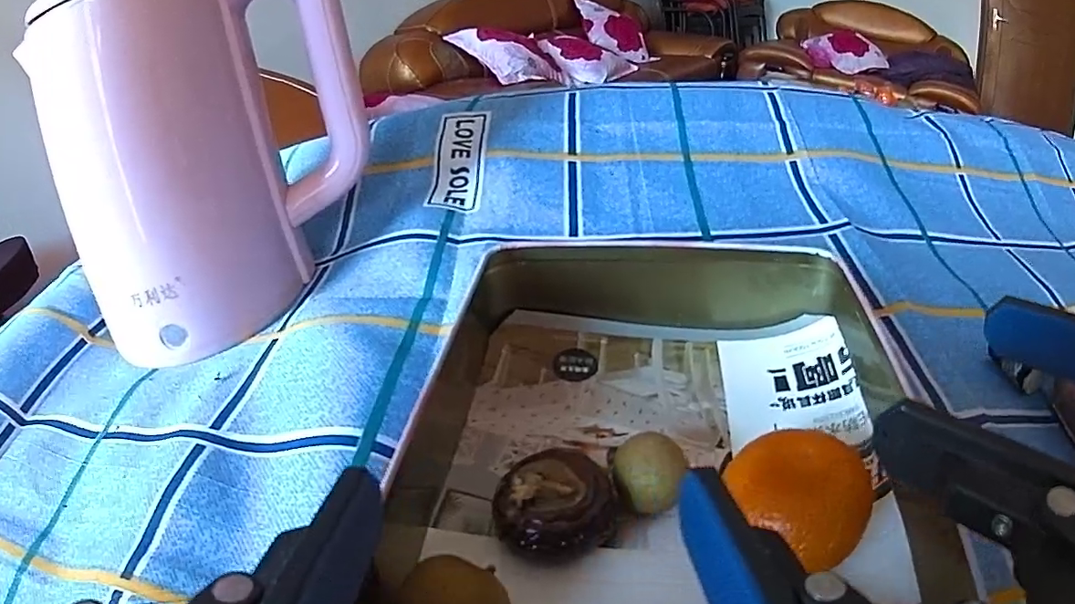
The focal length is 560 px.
Which way do you tap the small greenish fruit at (648,473), left or right in this view, to close the gap between it and the pink electric kettle at (180,149)?
left
Which of the brownish-green kiwi at (452,600) or the pink electric kettle at (180,149) would a ball rolled straight from the camera at constant speed hit first, if aimed at each in turn?
the brownish-green kiwi
If I push the pink electric kettle at (180,149) from its left side, will it move toward the centre or away from the centre of the photo?
toward the centre
Would the pink electric kettle at (180,149) need a longer hook than the dark brown wrinkled fruit at (554,498) to pull it in to the camera?
yes
Where would the blue checked cloth at (133,485) land, bottom or top, once the image is given a quarter-turn clockwise?
top
